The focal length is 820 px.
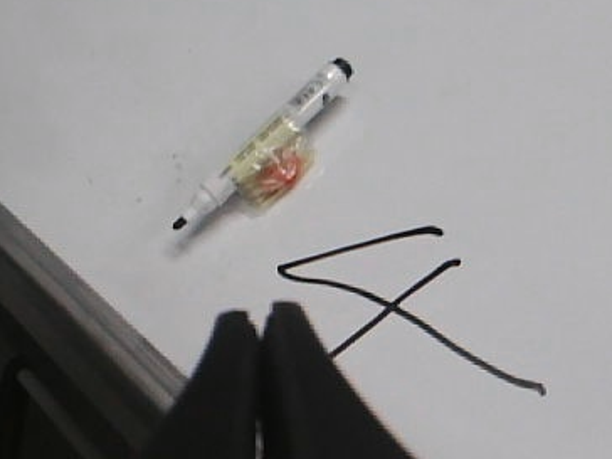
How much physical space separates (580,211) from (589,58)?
9.4 cm

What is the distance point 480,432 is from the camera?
1.126ft

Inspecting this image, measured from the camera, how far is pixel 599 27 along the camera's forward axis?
1.437ft

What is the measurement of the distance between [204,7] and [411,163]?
206mm

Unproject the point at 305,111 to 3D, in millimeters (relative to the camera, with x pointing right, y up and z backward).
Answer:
(0, 63, -435)

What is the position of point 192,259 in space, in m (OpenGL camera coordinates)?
(-0.059, -0.016, -0.430)

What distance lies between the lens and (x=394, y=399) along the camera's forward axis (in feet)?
1.181

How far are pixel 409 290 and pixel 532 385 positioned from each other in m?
0.068

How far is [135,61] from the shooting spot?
533mm

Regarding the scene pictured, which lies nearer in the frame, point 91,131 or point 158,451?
point 158,451

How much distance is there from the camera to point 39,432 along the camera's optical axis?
56.3 cm

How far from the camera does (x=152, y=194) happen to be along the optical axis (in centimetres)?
46.3

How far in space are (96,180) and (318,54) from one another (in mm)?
152

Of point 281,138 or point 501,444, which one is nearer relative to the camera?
point 501,444

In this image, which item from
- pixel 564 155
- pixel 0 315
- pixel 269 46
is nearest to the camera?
pixel 564 155

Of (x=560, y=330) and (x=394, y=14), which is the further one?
(x=394, y=14)

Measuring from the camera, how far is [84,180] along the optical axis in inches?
19.03

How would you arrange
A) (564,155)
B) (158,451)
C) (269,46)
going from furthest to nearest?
(269,46), (564,155), (158,451)

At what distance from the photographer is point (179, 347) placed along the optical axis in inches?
15.87

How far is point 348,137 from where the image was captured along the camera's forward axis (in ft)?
1.469

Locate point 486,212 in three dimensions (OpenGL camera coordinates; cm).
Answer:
(8.6, 0.8, -39.8)

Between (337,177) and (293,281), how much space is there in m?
0.064

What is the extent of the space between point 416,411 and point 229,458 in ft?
0.940
